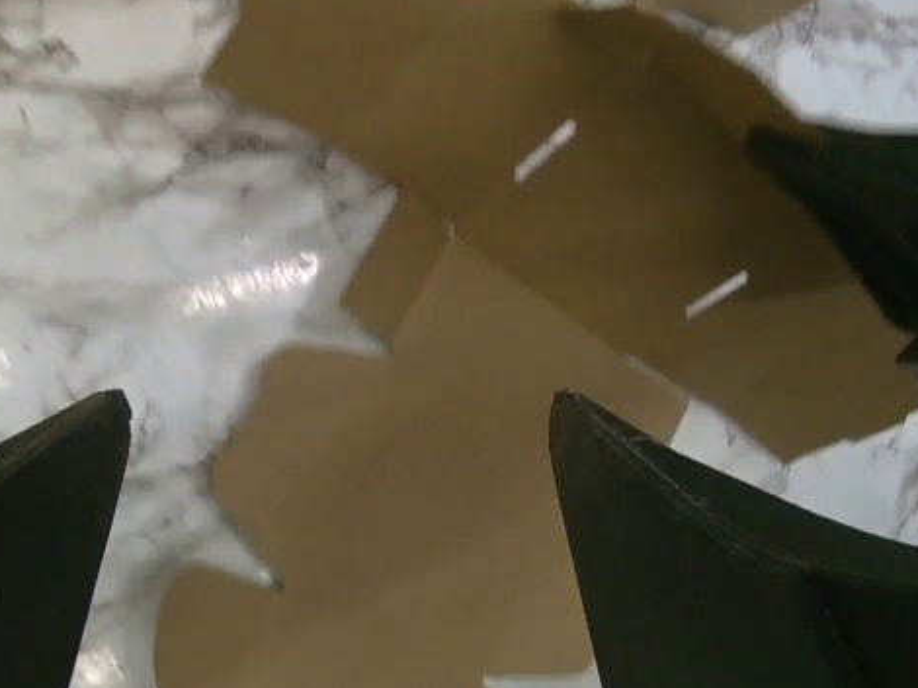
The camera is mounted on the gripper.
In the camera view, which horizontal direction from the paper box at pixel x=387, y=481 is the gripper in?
Left.
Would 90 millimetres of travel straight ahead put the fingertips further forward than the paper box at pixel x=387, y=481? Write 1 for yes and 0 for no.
1
